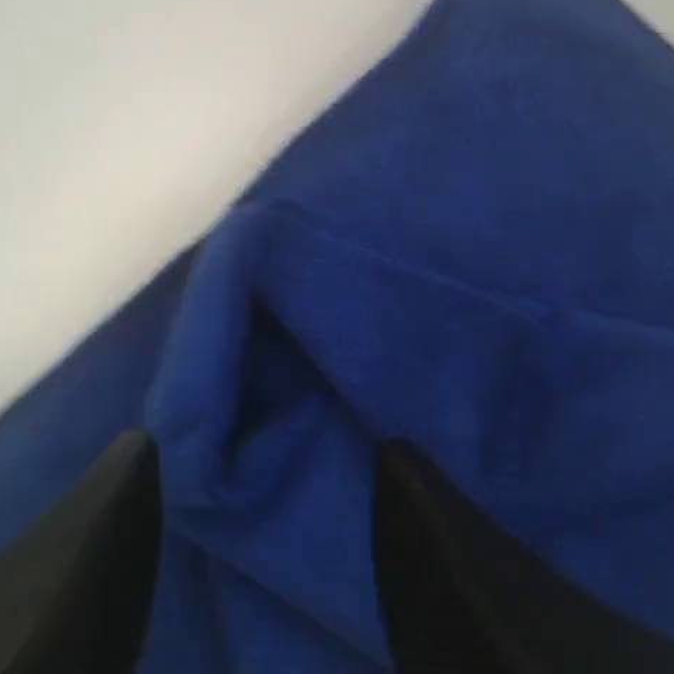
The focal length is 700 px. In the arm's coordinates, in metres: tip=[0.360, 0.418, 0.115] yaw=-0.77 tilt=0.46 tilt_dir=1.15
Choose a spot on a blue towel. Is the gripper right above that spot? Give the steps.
Blue towel: at (472, 271)
Going straight down, the gripper lands at: (303, 439)
Gap right in the image ≈ 0.047 m
Gap up in the image ≈ 0.048 m
Image right, in the arm's axes = (cos(yaw), sin(yaw)) = (cos(-0.77), sin(-0.77)) = (0.718, -0.696)
Image up, in the arm's axes = (-sin(yaw), cos(yaw)) = (0.696, 0.718)
Move = gap right · image right + gap up · image up = 0.047 · (0.718, -0.696) + 0.048 · (0.696, 0.718) = (0.067, 0.002) m
New position = tip + move = (0.360, 0.418) + (0.067, 0.002) = (0.427, 0.420) m
Distance to move = √(0.067² + 0.002²) = 0.067 m
Lined up (within 0.02 m)? 0.067 ≥ 0.02, so no
